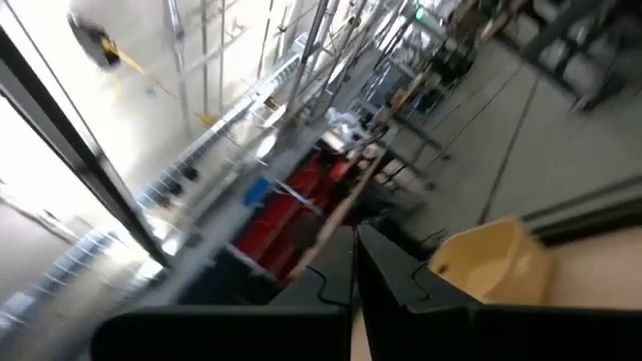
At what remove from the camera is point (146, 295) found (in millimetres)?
3796

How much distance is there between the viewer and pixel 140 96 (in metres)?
2.83

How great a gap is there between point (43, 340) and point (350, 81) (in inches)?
176.59

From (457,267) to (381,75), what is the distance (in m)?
4.42

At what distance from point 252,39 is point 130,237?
248.5cm

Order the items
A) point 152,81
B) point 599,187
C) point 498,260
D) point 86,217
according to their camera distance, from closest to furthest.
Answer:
point 498,260, point 599,187, point 152,81, point 86,217

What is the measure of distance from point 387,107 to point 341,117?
0.68 meters

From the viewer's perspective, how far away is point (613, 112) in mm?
1841

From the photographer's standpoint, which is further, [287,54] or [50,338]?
[287,54]

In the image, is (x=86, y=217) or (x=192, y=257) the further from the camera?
(x=192, y=257)

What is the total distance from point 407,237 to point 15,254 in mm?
3221

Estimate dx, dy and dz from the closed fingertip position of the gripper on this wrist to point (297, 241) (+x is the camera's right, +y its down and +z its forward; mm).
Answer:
(-290, 645, 3552)

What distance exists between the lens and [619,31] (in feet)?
7.01

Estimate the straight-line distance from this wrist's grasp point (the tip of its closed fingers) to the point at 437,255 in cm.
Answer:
41.9

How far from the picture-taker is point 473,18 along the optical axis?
12.052 ft

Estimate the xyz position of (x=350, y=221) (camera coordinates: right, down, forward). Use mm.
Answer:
(336, 469, 3914)

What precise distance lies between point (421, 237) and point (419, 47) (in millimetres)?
2699

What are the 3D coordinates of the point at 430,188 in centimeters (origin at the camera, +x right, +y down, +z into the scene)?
(125.0, 7.2, 376.9)

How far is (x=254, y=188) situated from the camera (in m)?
4.16

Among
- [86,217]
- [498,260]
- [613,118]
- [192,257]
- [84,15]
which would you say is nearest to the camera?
[498,260]

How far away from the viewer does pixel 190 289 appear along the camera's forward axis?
377.6cm

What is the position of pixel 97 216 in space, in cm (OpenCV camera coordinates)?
(-223.4, 34.1, 322.5)

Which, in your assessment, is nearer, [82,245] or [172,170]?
[82,245]

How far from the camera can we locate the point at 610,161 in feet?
5.30

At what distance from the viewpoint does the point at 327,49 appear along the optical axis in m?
4.51

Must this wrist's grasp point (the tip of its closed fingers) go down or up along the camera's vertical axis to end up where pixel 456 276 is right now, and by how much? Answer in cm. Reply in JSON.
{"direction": "down", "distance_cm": 11.9}

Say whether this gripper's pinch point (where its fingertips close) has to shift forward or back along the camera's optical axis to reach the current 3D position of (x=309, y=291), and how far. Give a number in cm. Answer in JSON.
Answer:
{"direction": "back", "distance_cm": 4.5}
